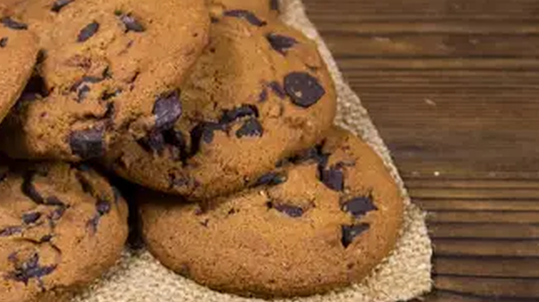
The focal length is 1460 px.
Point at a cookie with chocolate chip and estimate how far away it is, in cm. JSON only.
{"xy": [286, 224], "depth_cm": 38.0}
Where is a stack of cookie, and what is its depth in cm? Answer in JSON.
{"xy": [90, 119], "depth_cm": 35.9}
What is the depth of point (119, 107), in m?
0.357
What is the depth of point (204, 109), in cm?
37.8
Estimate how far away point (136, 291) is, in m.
0.387
